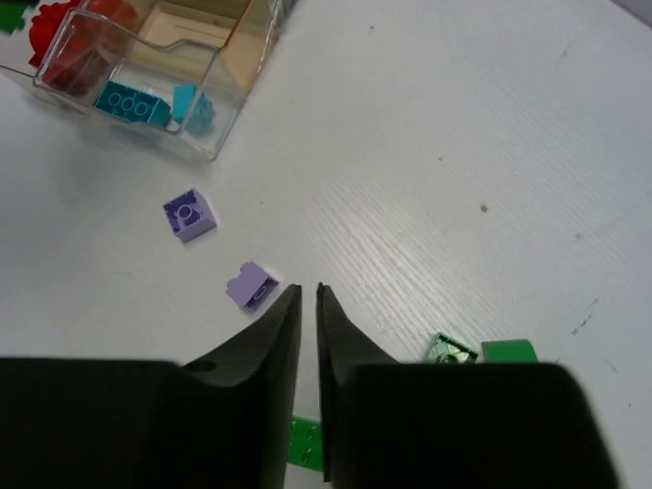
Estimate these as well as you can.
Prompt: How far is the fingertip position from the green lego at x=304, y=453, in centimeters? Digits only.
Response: 19

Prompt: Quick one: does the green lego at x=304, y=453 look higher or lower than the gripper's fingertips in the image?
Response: lower

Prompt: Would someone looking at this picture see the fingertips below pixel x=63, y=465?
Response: no

